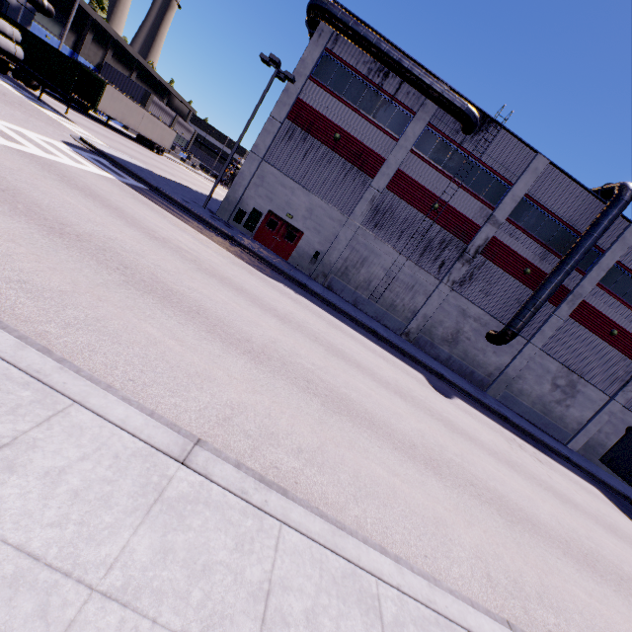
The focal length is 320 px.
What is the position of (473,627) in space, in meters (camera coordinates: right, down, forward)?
(1.84, 3.63, 3.69)

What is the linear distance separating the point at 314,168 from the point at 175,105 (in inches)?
2508

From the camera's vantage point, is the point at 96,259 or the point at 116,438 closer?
the point at 116,438

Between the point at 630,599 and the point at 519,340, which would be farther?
the point at 519,340

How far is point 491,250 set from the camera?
22109 millimetres

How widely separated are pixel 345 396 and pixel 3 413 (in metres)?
6.60

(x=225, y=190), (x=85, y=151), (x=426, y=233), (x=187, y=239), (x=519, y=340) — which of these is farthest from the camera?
(x=225, y=190)

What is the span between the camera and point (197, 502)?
121 inches

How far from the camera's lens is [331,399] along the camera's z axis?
298 inches

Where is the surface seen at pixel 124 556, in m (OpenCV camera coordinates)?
(-1.43, 1.80, 2.37)

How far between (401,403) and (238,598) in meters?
8.69

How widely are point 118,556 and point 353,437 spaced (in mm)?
4822

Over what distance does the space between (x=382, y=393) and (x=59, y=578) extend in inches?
357

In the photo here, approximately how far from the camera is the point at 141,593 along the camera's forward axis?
7.35ft

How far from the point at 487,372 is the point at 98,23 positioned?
64356 millimetres

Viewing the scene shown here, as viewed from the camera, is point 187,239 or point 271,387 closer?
point 271,387

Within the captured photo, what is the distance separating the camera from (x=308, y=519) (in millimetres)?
3645

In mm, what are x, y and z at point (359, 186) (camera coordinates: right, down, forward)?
(3009, -8893, 21641)

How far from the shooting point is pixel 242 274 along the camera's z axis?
43.1 feet

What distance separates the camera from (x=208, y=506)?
3107 millimetres

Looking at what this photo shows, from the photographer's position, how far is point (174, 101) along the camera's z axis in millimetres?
65500

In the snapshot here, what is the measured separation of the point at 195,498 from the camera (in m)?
3.09

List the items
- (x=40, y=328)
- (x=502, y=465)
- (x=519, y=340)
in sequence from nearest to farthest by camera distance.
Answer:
(x=40, y=328)
(x=502, y=465)
(x=519, y=340)
